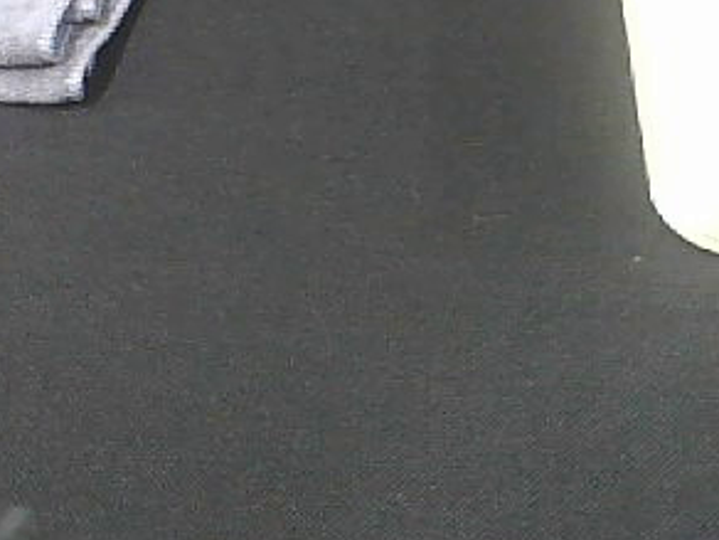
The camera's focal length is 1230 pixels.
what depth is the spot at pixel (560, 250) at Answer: 43.5 cm
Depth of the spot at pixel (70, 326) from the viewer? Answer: 41.7 cm
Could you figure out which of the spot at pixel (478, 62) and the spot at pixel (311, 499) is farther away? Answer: the spot at pixel (478, 62)
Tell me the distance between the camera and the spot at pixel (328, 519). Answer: 37.0 cm
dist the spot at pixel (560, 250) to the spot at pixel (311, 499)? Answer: 13.0 cm
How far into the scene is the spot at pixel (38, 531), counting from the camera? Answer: 37.0 cm
